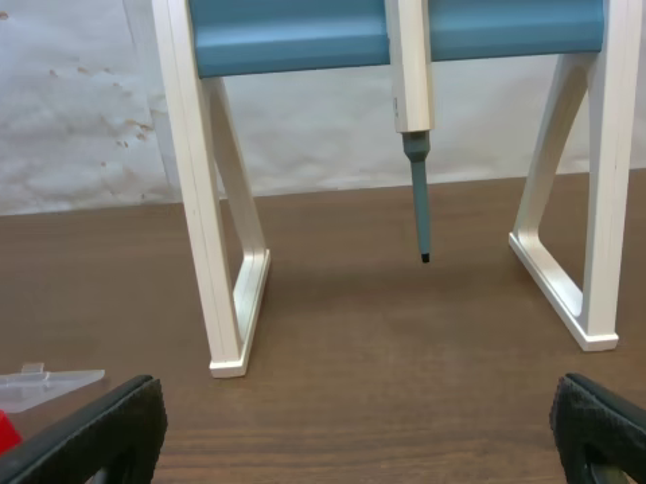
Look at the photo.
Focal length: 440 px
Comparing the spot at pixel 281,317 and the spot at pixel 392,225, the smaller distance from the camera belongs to the spot at pixel 281,317.
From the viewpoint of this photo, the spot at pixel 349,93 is five hundred seventy millimetres away.
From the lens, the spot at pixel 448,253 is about four hundred fifty-eight millimetres away.
